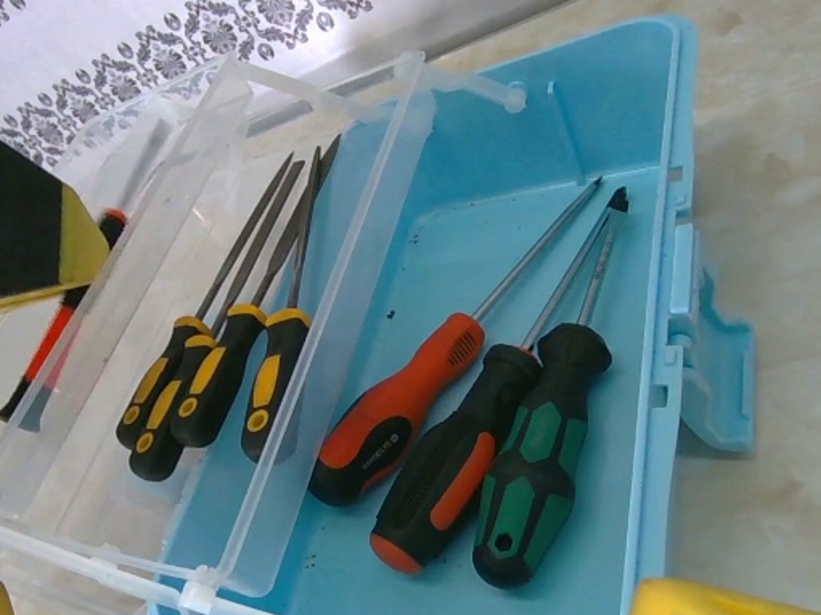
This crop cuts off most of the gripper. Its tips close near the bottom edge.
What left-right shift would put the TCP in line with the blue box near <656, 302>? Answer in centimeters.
9.3 cm right
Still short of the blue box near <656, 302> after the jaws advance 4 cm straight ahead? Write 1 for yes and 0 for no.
1
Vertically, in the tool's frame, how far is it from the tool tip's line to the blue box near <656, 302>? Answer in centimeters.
1.4 cm up
